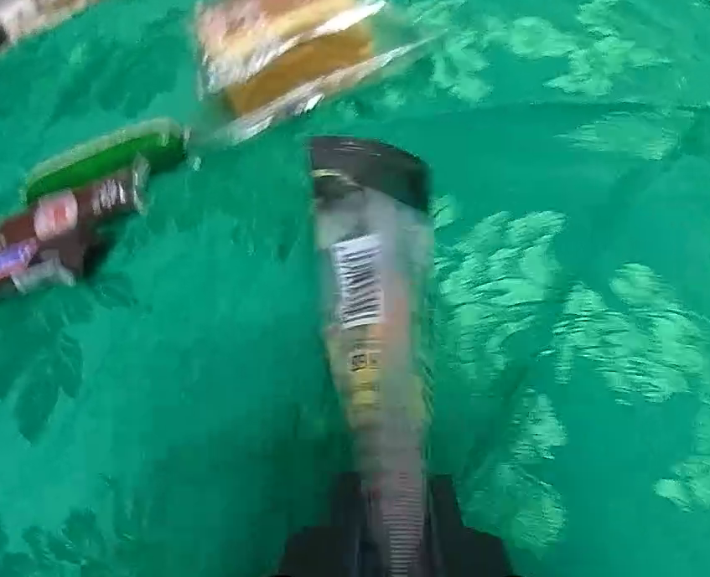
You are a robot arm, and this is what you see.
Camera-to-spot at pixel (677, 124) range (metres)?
0.190
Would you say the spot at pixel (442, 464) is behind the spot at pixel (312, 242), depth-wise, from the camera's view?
nope
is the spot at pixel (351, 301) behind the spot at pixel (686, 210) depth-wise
nope
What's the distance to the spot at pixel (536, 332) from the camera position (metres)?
0.149
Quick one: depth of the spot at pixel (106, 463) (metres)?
0.153
